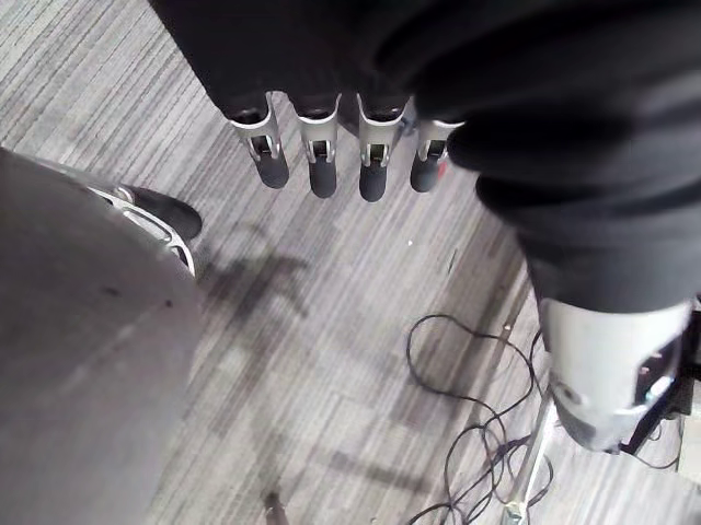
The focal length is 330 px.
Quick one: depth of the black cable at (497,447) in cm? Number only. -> 77.9
